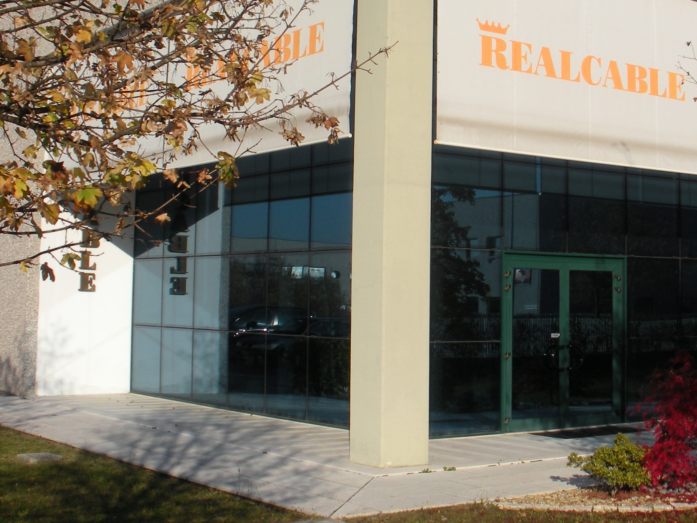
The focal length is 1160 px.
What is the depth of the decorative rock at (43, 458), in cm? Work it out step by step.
Endpoints: (17, 458), (63, 457)
Actual span ≈ 46.7 cm
Span in the image = √((63 - 17)² + (458 - 457)²) = 46 px
Depth = focal length × actual span / span in the image = 1160 × 46.7 / 46 = 1177.7 cm
